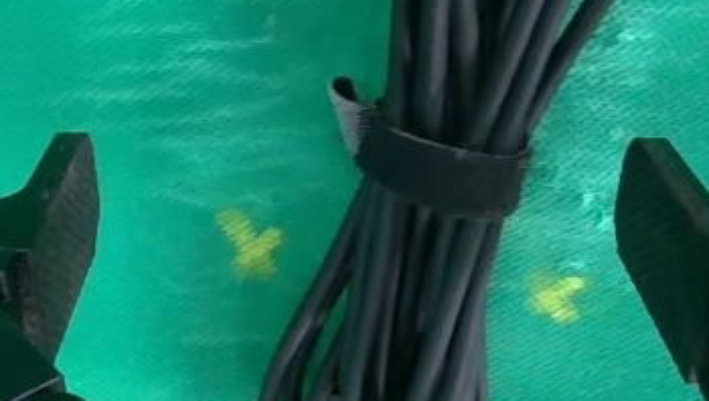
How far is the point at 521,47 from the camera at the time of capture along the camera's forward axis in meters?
0.136

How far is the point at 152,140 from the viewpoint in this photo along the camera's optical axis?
6.81 inches

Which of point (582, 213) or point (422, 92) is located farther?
point (582, 213)

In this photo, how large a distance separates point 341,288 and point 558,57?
6.0cm

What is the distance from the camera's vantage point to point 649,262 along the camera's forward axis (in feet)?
0.492

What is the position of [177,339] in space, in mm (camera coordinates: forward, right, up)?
(194, -39, -30)

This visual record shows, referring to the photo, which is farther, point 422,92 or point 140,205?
point 140,205

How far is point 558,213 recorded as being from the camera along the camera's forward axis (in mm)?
177

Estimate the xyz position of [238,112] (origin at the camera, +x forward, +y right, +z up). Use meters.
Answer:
(0.170, -0.023, 0.017)

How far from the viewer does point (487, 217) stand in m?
0.146

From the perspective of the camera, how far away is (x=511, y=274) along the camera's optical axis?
18.3cm

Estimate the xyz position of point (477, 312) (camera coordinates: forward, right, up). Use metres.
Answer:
(0.157, 0.021, -0.019)

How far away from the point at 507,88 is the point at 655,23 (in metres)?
0.039

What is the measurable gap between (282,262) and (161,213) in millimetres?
27

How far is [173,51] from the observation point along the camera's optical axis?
0.165 meters

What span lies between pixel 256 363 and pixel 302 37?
7.5 centimetres

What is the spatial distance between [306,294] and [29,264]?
6.3 cm

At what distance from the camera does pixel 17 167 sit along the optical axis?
17.7cm

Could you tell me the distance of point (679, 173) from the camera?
14.4cm
